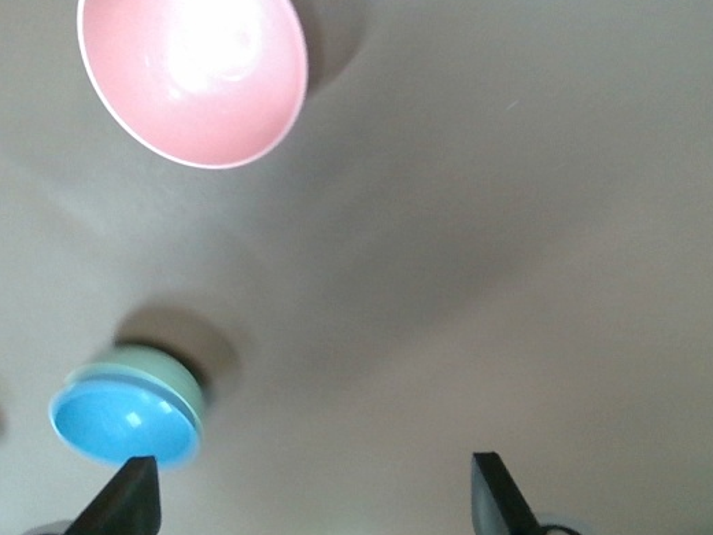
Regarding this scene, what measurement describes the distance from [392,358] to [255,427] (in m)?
0.192

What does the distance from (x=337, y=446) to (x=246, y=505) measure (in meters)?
0.191

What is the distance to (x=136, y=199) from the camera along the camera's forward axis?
431 mm

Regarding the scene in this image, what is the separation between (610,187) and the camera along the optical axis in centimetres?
37.5

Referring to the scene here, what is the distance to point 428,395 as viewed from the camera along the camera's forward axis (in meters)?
0.522

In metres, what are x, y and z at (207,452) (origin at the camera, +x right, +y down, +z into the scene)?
(-0.176, 0.219, 0.626)

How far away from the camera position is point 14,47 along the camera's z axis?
0.369 meters

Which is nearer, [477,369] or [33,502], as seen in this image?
[477,369]

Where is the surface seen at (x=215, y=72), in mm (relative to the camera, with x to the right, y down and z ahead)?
(-94, -131, 354)

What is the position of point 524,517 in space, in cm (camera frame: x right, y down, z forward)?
(3.6, 5.4, 11.5)

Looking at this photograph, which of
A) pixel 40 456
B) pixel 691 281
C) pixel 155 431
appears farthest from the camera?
pixel 40 456

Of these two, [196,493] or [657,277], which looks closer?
[657,277]

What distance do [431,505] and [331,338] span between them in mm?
279

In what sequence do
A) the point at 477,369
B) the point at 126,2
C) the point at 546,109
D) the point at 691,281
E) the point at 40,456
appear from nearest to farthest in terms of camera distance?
the point at 126,2
the point at 546,109
the point at 691,281
the point at 477,369
the point at 40,456

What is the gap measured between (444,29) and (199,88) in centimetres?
16.6

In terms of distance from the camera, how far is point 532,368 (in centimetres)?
48.4

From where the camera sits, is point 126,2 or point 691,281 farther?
point 691,281

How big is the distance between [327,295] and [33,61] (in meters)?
0.283

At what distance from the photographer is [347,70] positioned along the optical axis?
13.86 inches

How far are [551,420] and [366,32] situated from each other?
0.397 meters

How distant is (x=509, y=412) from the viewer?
0.521 meters

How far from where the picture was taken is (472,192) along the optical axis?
1.284 feet

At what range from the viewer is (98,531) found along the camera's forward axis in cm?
11.3
